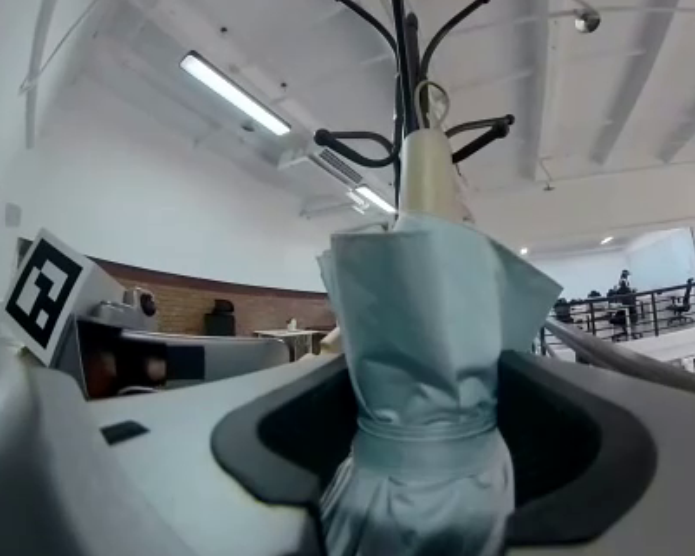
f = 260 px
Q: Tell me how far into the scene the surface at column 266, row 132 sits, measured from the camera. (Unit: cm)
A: 299.7 cm.
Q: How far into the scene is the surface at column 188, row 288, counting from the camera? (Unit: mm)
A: 3279 mm.
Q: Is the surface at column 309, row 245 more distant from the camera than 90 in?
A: Yes.
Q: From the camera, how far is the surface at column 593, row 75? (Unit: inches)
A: 61.3 in.
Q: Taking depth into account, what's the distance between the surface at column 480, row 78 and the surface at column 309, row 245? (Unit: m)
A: 3.741 m.
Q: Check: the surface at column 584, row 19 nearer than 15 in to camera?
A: No.
